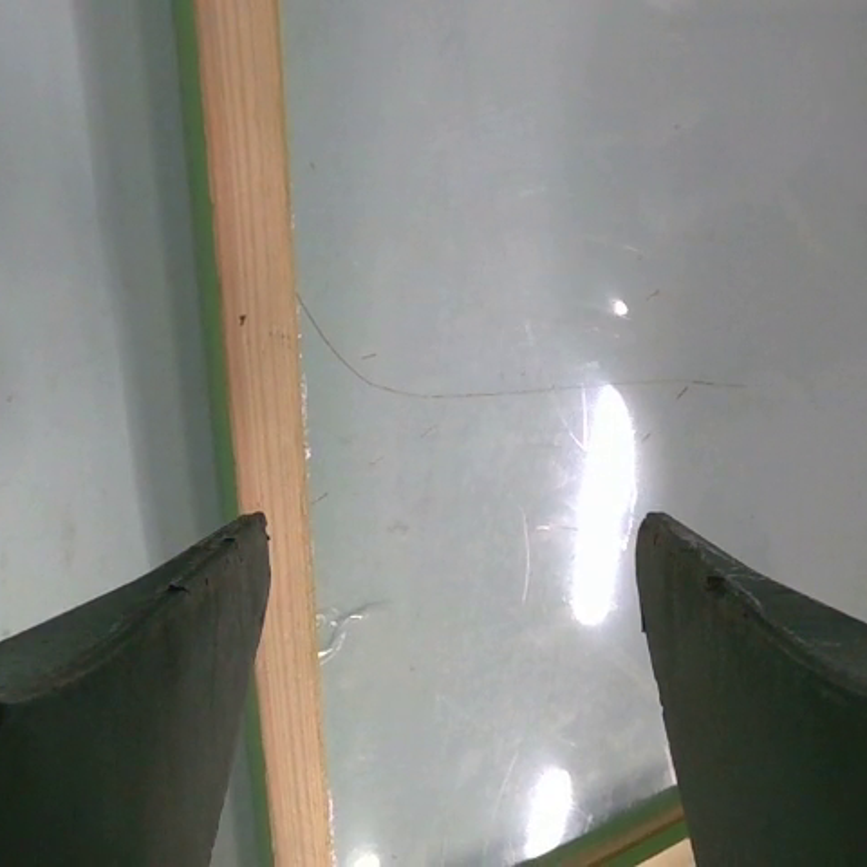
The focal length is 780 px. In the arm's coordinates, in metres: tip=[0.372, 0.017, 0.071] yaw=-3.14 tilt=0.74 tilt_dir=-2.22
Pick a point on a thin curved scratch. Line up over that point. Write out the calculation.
Thin curved scratch: pixel (568, 387)
Spot straight below the gripper: (337, 445)
Error right in the picture ≈ 0.074 m
Error up in the picture ≈ 0.006 m
Picture right, in the arm's axes = (cos(yaw), sin(yaw)) = (cos(-3.14), sin(-3.14)) = (-1.000, -0.002)
Picture up, in the arm's axes = (-sin(yaw), cos(yaw)) = (0.002, -1.000)
Move = error right × picture right + error up × picture up = 0.074 × (-1.000, -0.002) + 0.006 × (0.002, -1.000) = (-0.074, -0.006) m
Target = tip + move = (0.372, 0.017) + (-0.074, -0.006) = (0.298, 0.011) m
Length of the move = √((-0.074)² + (-0.006)²) = 0.074 m
Lined up already (within 0.02 m)? 0.074 ≥ 0.02, so no
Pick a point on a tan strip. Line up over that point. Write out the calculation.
Tan strip: pixel (253, 392)
Spot straight below the gripper: (337, 445)
Error right in the picture ≈ -0.022 m
Error up in the picture ≈ 0.018 m
Picture right, in the arm's axes = (cos(yaw), sin(yaw)) = (cos(-3.14), sin(-3.14)) = (-1.000, -0.002)
Picture up, in the arm's axes = (-sin(yaw), cos(yaw)) = (0.002, -1.000)
Move = error right × picture right + error up × picture up = -0.022 × (-1.000, -0.002) + 0.018 × (0.002, -1.000) = (0.022, -0.018) m
Target = tip + move = (0.372, 0.017) + (0.022, -0.018) = (0.394, -0.001) m
Length of the move = √(0.022² + (-0.018)²) = 0.028 m
Lined up already (within 0.02 m)? 0.028 ≥ 0.02, so no
